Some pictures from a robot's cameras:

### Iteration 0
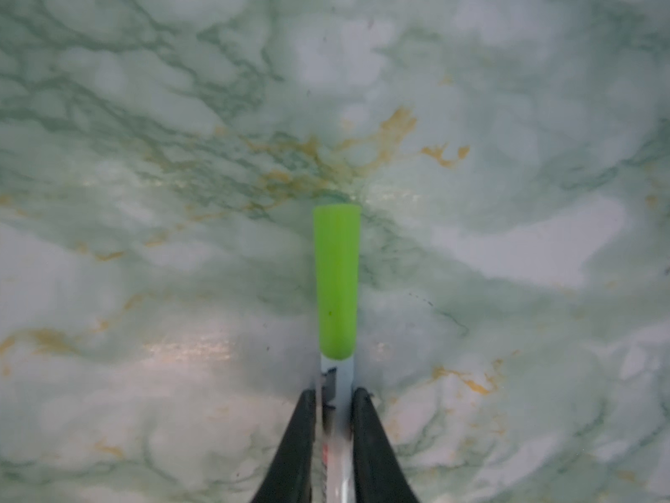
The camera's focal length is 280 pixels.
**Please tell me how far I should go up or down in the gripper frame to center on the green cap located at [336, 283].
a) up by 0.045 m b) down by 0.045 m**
a)


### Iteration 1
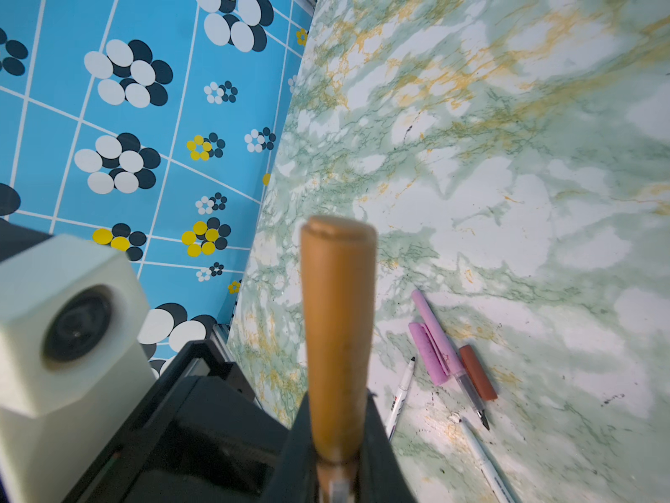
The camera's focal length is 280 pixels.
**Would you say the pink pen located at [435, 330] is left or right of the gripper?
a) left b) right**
b)


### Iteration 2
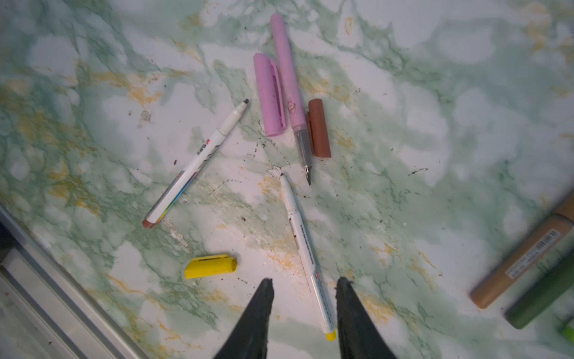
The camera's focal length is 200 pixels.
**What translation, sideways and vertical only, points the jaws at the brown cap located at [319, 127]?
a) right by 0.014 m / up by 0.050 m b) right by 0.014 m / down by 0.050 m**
a)


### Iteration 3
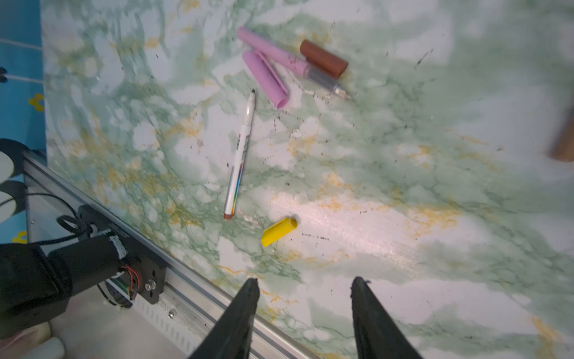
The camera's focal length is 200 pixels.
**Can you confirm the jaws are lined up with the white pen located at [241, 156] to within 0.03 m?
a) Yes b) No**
b)

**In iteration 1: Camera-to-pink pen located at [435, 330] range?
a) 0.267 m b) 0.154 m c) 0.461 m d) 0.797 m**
a)

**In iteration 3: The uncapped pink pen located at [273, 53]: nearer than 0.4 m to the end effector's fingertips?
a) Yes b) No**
a)

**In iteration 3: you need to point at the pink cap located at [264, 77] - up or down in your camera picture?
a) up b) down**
a)

